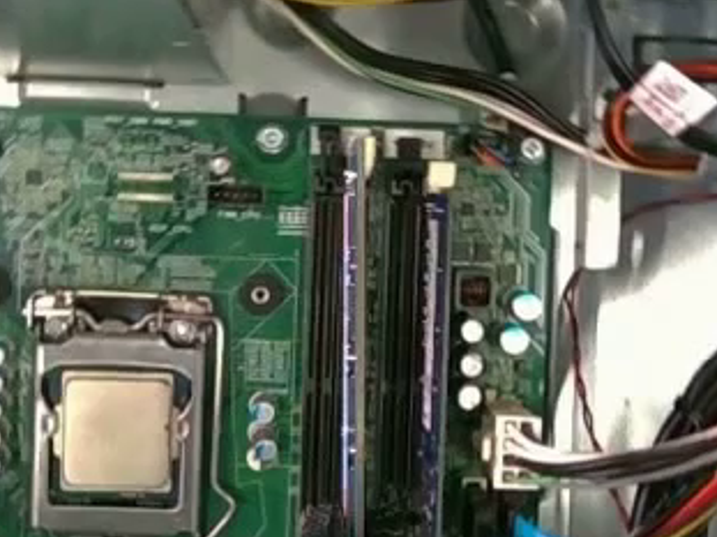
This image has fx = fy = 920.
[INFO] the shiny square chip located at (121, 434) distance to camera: 24.8cm
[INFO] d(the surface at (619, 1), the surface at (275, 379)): 14.5cm
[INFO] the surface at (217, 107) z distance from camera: 25.7cm
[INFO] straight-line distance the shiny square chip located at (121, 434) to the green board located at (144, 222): 5.8cm
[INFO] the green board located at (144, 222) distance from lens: 25.0cm
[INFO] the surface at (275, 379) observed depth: 25.6cm
